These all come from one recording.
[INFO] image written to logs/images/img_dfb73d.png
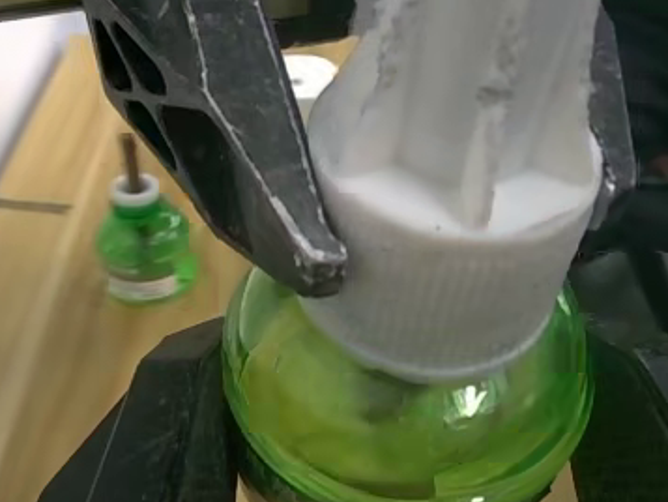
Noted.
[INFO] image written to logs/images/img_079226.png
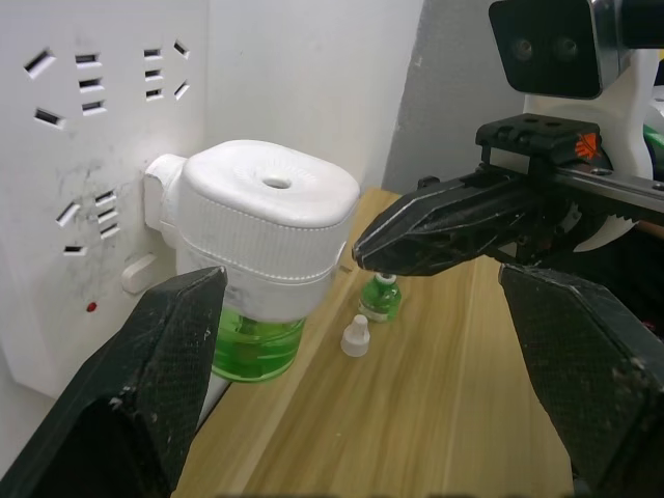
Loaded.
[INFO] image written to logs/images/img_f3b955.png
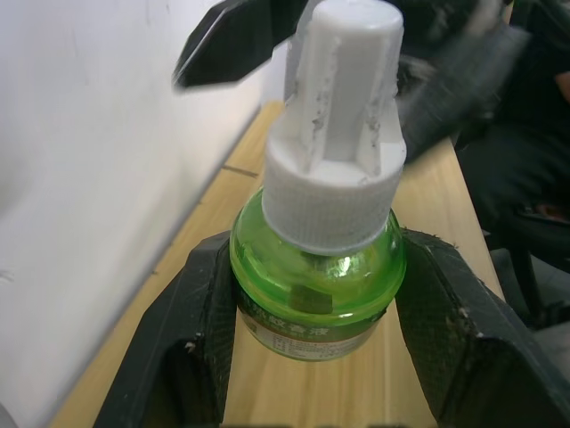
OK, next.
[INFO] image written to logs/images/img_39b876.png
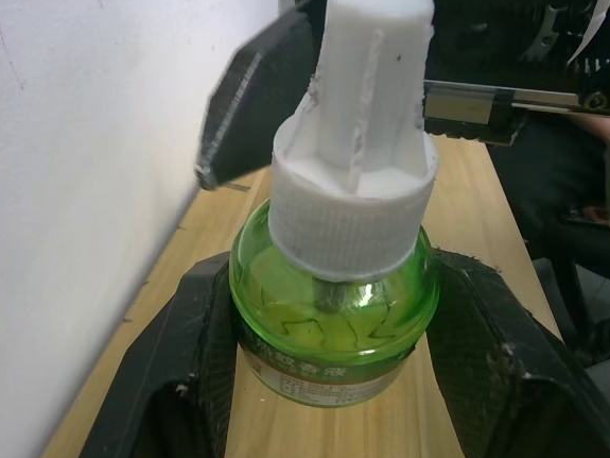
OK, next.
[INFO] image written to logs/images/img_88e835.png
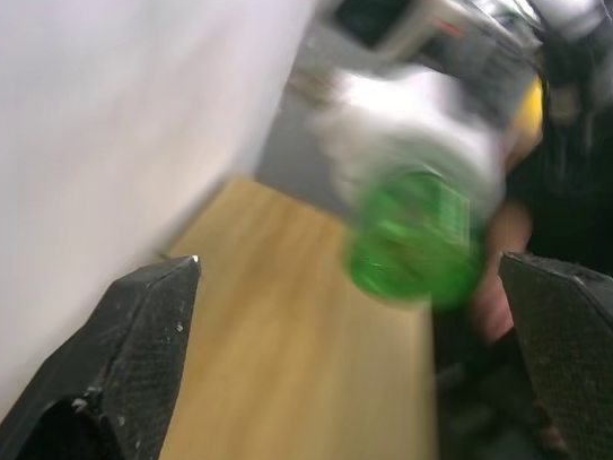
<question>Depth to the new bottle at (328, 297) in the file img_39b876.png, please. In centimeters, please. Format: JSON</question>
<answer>{"answer_cm": 6.7}</answer>
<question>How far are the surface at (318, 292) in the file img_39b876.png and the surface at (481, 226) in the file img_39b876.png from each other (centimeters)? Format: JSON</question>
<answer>{"answer_cm": 31.7}</answer>
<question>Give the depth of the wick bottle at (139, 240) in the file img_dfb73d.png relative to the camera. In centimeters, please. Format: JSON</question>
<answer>{"answer_cm": 31.8}</answer>
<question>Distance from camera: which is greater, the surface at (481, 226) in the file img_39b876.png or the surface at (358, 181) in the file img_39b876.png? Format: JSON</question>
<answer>{"answer": "surface at (481, 226) in the file img_39b876.png"}</answer>
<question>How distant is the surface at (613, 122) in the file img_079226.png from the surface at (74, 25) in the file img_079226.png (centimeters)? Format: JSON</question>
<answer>{"answer_cm": 18.9}</answer>
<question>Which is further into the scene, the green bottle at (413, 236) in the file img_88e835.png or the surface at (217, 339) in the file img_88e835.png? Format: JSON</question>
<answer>{"answer": "surface at (217, 339) in the file img_88e835.png"}</answer>
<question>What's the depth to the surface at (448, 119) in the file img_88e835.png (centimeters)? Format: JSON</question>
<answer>{"answer_cm": 17.6}</answer>
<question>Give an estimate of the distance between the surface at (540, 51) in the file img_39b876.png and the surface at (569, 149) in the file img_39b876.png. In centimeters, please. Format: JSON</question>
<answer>{"answer_cm": 91.2}</answer>
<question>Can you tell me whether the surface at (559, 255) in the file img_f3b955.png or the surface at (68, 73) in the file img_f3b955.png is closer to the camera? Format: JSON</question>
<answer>{"answer": "surface at (68, 73) in the file img_f3b955.png"}</answer>
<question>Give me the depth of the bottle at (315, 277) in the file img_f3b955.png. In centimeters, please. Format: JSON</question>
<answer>{"answer_cm": 6.8}</answer>
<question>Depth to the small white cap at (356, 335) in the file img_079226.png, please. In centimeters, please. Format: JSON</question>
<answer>{"answer_cm": 38.8}</answer>
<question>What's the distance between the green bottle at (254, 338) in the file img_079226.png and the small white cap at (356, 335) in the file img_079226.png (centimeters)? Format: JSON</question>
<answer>{"answer_cm": 23.3}</answer>
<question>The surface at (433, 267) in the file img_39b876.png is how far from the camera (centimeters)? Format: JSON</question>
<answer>{"answer_cm": 7.8}</answer>
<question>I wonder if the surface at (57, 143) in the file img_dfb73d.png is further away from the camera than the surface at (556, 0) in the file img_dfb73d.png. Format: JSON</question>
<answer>{"answer": true}</answer>
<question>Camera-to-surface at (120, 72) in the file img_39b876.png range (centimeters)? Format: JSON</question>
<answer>{"answer_cm": 24.8}</answer>
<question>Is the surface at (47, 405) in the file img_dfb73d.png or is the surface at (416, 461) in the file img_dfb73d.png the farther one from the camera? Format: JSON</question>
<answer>{"answer": "surface at (47, 405) in the file img_dfb73d.png"}</answer>
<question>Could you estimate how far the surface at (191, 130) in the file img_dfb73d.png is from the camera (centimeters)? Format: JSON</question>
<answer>{"answer_cm": 7.3}</answer>
